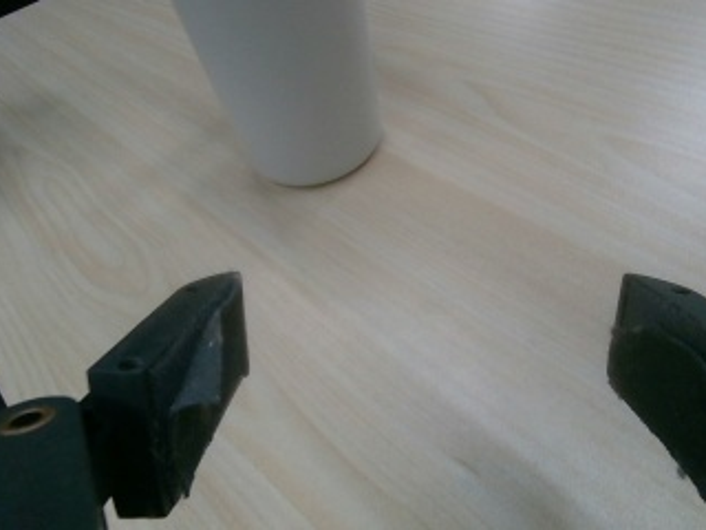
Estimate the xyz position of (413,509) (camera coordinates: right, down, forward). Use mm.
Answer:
(18, 71, 138)

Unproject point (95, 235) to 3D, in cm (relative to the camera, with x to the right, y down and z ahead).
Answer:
(-12.5, -1.5, 24.0)

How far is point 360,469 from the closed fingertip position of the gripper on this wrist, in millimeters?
67

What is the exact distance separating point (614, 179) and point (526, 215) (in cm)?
4.3

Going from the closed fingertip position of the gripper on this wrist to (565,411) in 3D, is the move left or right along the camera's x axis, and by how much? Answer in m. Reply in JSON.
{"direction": "right", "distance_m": 0.051}

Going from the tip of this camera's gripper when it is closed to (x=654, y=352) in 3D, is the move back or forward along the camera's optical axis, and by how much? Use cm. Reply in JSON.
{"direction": "back", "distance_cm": 3.0}

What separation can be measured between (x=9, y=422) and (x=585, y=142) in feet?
0.75

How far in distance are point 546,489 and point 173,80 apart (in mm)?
317

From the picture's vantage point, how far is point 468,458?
5.63 inches

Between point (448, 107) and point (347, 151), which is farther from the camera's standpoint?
point (448, 107)

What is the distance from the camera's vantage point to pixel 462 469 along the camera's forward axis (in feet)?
0.47

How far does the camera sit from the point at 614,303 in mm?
164

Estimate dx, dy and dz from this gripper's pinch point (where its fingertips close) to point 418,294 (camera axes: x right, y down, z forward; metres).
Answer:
(0.009, 0.003, 0.070)

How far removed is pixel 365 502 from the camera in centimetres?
14.1

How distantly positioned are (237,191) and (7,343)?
0.12m

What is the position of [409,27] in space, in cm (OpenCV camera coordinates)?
(3.7, -15.5, 31.0)

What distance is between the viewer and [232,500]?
0.15 metres

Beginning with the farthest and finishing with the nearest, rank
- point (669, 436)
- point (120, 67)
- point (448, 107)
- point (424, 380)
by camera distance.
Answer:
point (120, 67)
point (448, 107)
point (424, 380)
point (669, 436)

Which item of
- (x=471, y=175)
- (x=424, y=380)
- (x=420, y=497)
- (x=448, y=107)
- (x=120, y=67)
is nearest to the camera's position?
(x=420, y=497)

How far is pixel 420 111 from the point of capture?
0.25 meters

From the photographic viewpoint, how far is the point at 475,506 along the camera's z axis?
5.31 inches

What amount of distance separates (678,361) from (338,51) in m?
0.16

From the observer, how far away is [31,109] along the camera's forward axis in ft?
1.09

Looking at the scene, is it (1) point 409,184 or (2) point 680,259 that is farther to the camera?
(1) point 409,184

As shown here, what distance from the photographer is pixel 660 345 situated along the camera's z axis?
0.08 metres

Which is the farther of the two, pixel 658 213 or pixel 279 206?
pixel 279 206

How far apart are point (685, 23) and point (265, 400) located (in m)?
0.30
